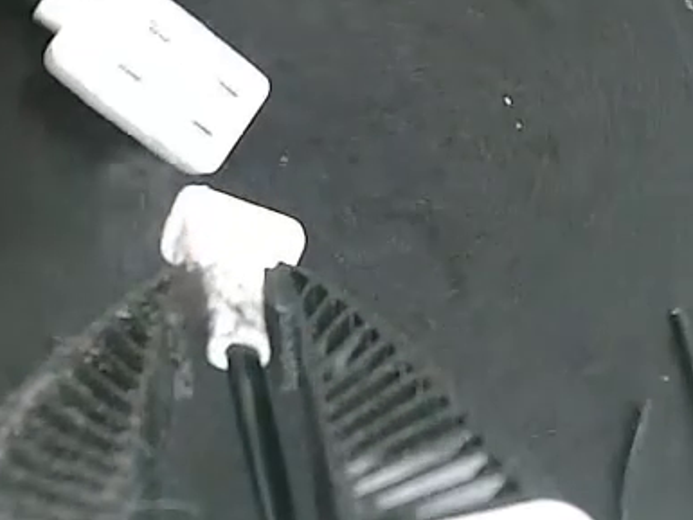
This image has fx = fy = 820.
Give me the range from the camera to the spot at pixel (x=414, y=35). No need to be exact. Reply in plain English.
It's roughly 24cm from the lens.
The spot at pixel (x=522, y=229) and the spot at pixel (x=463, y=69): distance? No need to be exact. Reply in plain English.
6cm or so.
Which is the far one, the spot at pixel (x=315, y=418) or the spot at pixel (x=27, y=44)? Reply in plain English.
The spot at pixel (x=27, y=44), by depth.
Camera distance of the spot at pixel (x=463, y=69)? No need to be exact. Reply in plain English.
About 25cm from the camera.
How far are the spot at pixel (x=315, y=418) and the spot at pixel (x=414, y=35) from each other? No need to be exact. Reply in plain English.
Estimated: 17cm.
